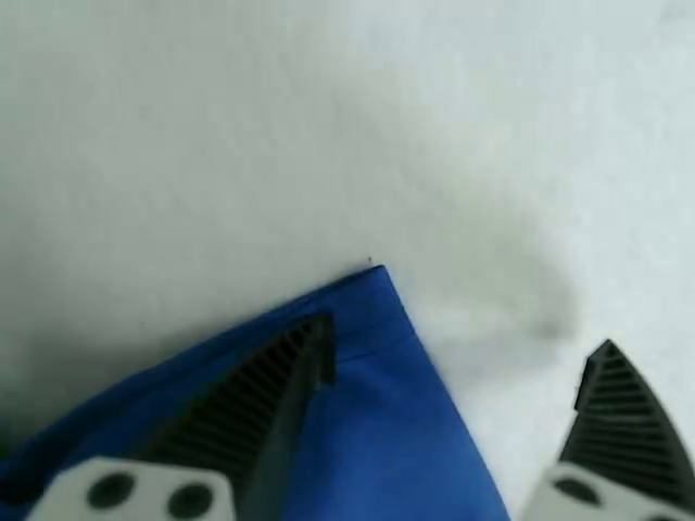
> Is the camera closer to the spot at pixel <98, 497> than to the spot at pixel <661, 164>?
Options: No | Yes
Yes
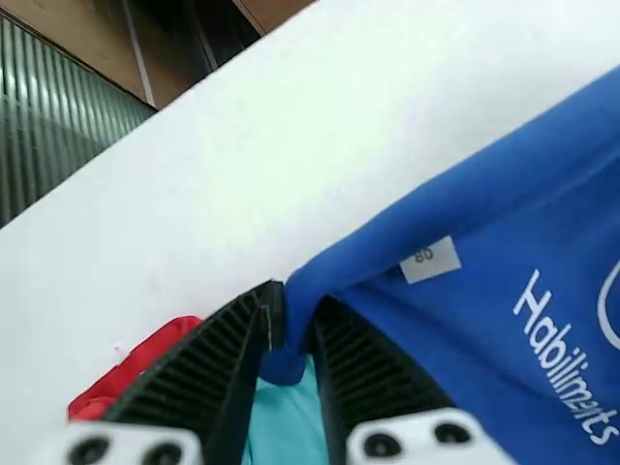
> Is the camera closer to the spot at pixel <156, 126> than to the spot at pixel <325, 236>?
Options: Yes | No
No
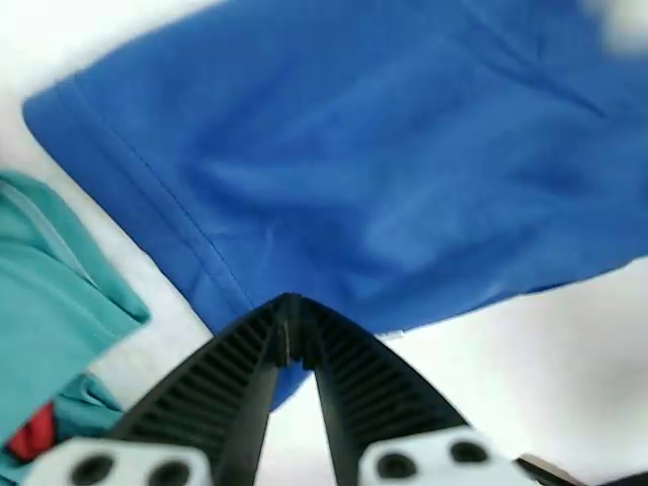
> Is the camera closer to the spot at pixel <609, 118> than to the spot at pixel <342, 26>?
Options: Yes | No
No
